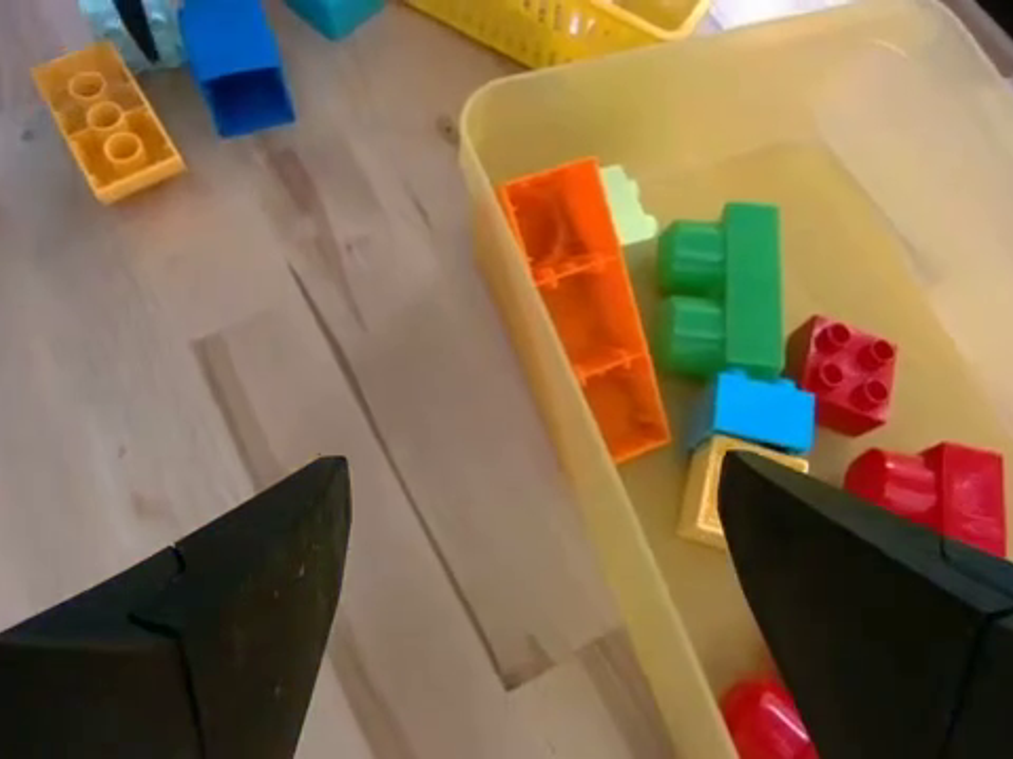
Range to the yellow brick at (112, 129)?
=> The depth of the yellow brick at (112, 129) is 247 millimetres.
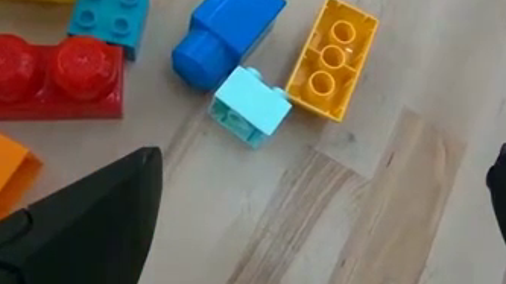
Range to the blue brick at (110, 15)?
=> The depth of the blue brick at (110, 15) is 235 millimetres.
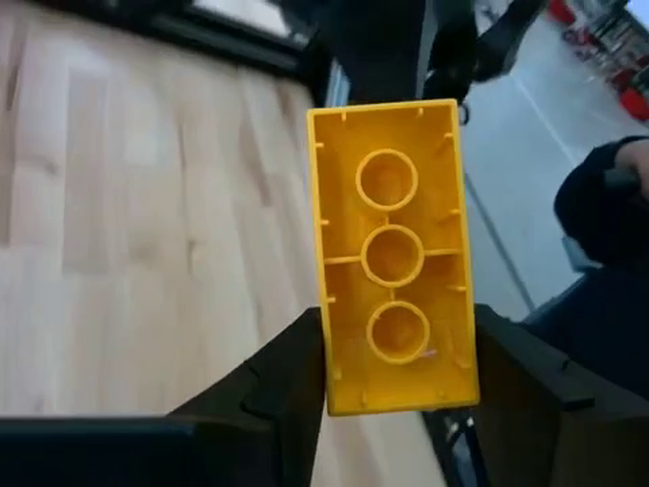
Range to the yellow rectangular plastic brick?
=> The depth of the yellow rectangular plastic brick is 93 millimetres.
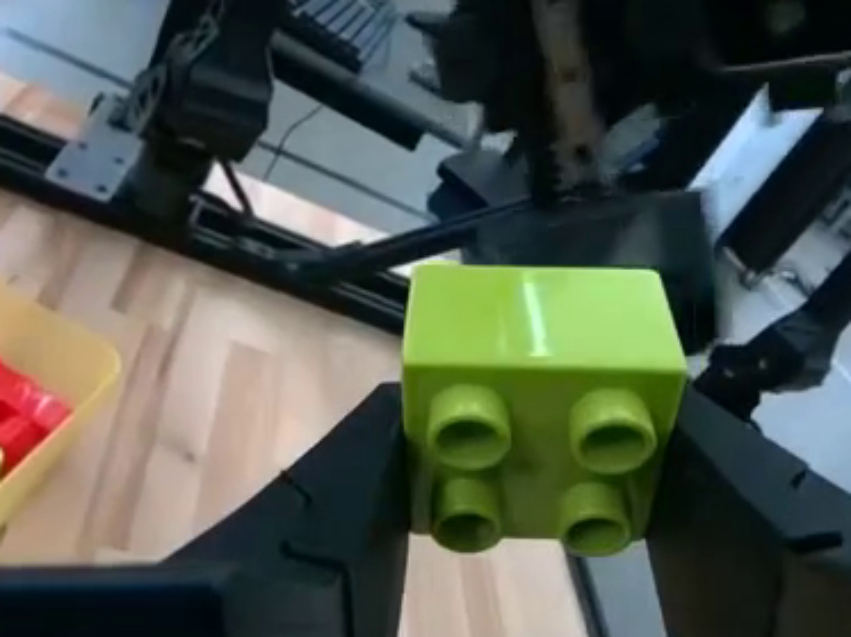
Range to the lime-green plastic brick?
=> The depth of the lime-green plastic brick is 81 millimetres.
